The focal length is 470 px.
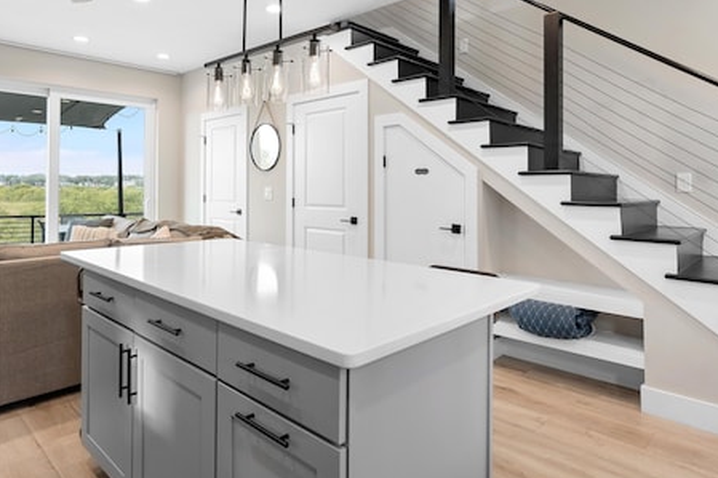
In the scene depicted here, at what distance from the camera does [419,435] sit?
121cm

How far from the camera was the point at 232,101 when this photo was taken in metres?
4.92

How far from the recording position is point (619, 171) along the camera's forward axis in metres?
3.64

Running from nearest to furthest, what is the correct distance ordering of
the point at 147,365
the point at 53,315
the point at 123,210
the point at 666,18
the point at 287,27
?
the point at 147,365 < the point at 53,315 < the point at 666,18 < the point at 287,27 < the point at 123,210

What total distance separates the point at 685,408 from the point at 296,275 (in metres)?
2.32

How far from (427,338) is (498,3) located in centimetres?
392

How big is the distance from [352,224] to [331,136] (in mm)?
840

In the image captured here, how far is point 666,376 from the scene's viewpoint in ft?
9.12

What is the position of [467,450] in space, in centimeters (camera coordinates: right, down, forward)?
(29, 58, 140)

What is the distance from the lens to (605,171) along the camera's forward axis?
3.72 meters

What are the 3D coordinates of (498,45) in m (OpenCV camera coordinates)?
(1.21, -1.71, 4.13)

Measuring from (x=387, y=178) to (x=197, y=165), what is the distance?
2.95 m

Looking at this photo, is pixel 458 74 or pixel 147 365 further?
pixel 458 74

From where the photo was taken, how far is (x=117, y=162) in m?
5.53

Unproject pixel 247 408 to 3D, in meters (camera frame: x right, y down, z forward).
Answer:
(-0.28, 0.42, 1.19)

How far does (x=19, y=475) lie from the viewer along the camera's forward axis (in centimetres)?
199

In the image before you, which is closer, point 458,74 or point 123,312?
point 123,312

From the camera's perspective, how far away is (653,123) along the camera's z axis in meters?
3.47

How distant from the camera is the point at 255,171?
4.98 m

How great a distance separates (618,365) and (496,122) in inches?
70.2

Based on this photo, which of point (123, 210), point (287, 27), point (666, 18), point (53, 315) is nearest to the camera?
point (53, 315)

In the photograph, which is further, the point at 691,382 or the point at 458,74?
the point at 458,74

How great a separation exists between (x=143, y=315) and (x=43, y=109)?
15.0 feet
